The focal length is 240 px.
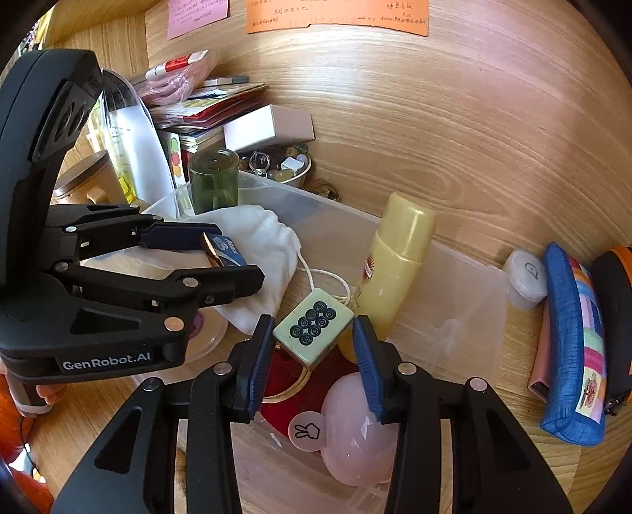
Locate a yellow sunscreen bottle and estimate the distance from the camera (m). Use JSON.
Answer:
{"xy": [395, 261], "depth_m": 0.111}

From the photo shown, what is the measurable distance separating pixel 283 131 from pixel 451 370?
25.6 cm

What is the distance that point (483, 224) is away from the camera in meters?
0.219

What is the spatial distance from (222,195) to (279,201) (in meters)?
0.046

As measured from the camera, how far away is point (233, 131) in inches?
8.72

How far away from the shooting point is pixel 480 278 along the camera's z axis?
0.128 m

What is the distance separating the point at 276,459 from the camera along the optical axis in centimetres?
11.6

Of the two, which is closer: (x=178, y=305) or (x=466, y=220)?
(x=178, y=305)

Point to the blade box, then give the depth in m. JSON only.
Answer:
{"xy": [225, 249], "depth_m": 0.153}

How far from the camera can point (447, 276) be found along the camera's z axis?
0.473 feet

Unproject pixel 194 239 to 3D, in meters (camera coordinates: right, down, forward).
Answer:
(-0.078, -0.016, 0.150)

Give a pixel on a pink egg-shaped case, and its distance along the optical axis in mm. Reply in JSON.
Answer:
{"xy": [363, 431], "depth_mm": 81}

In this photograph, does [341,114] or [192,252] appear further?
[341,114]

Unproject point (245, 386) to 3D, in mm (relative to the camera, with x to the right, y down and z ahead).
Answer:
(-22, 40, 70)

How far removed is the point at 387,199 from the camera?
0.266 metres

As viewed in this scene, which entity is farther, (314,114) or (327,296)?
(314,114)

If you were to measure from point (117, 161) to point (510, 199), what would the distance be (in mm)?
556

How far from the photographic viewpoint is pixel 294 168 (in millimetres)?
238

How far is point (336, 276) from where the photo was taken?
206mm

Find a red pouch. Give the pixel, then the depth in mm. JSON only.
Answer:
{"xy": [292, 392], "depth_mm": 118}

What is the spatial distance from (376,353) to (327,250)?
0.121 metres

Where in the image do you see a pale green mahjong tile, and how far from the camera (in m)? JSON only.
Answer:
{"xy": [314, 326], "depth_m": 0.113}
